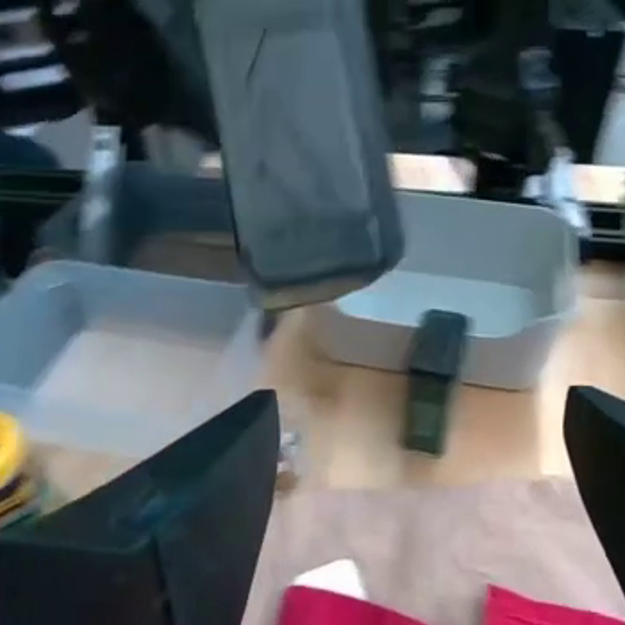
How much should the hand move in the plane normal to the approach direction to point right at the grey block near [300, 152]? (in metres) Go 0.022 metres left and 0.048 metres up.
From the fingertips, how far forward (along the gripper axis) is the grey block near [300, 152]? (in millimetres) Approximately 12 millimetres.
